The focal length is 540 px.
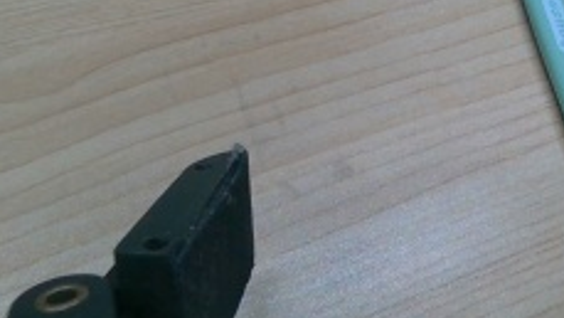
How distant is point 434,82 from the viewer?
0.166m

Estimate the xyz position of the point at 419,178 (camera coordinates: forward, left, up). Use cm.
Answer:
(15.1, -4.0, -0.6)

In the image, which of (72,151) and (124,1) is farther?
(124,1)

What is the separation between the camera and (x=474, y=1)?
18.0cm

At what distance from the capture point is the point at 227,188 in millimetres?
89

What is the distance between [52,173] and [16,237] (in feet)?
0.062

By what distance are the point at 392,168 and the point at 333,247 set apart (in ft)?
0.096

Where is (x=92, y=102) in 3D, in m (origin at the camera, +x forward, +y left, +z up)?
(0.166, 0.055, 0.017)

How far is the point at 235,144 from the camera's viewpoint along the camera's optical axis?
0.519 ft

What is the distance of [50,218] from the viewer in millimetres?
150

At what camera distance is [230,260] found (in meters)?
0.090

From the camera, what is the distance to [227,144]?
158 millimetres

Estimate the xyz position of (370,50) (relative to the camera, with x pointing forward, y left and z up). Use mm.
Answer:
(172, -29, 35)

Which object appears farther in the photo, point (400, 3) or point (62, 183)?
point (400, 3)

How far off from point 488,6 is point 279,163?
9.5 cm

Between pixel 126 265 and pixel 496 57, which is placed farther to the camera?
pixel 496 57

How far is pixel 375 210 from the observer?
0.147 m

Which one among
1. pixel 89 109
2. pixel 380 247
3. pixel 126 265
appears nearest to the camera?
pixel 126 265

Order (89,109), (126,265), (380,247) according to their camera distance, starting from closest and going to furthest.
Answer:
(126,265)
(380,247)
(89,109)

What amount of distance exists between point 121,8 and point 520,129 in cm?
13.3

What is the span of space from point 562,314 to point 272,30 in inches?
4.76

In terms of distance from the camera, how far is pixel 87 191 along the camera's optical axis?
15.3 centimetres

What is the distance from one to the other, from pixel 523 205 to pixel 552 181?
1.3 centimetres
